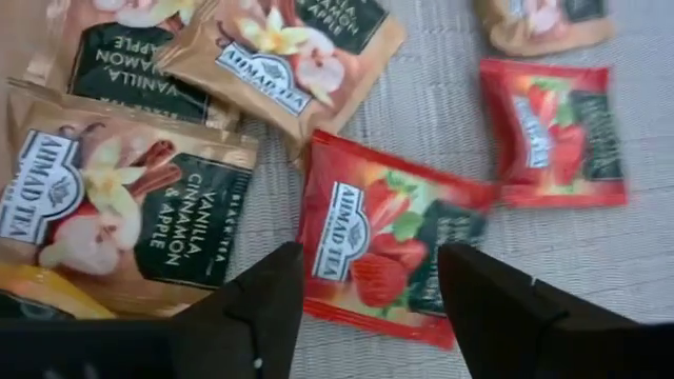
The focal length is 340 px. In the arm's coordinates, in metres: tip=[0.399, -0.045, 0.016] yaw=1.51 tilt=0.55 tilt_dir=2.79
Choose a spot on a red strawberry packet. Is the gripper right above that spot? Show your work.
Red strawberry packet: at (392, 258)
Spot straight below the gripper: (361, 249)
Gap right in the picture ≈ 0.012 m
Gap up in the picture ≈ -0.003 m
Picture right, in the arm's axes = (cos(yaw), sin(yaw)) = (cos(1.51), sin(1.51)) = (0.061, 0.998)
Picture up, in the arm's axes = (-sin(yaw), cos(yaw)) = (-0.998, 0.061)
Move = gap right × picture right + gap up × picture up = 0.012 × (0.061, 0.998) + (-0.003) × (-0.998, 0.061) = (0.004, 0.012) m
New position = tip + move = (0.399, -0.045) + (0.004, 0.012) = (0.403, -0.033) m
Distance to move = √(0.004² + 0.012²) = 0.013 m
Lined up (within 0.02 m)? 0.013 < 0.02, so yes
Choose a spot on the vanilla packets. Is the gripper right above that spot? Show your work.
Vanilla packets: at (137, 211)
Spot straight below the gripper: (361, 249)
Gap right in the picture ≈ -0.076 m
Gap up in the picture ≈ 0.012 m
Picture right, in the arm's axes = (cos(yaw), sin(yaw)) = (cos(1.51), sin(1.51)) = (0.061, 0.998)
Picture up, in the arm's axes = (-sin(yaw), cos(yaw)) = (-0.998, 0.061)
Move = gap right × picture right + gap up × picture up = -0.076 × (0.061, 0.998) + 0.012 × (-0.998, 0.061) = (-0.017, -0.075) m
New position = tip + move = (0.399, -0.045) + (-0.017, -0.075) = (0.382, -0.120) m
Distance to move = √((-0.017)² + (-0.075)²) = 0.077 m
Lined up (within 0.02 m)? 0.077 ≥ 0.02, so no
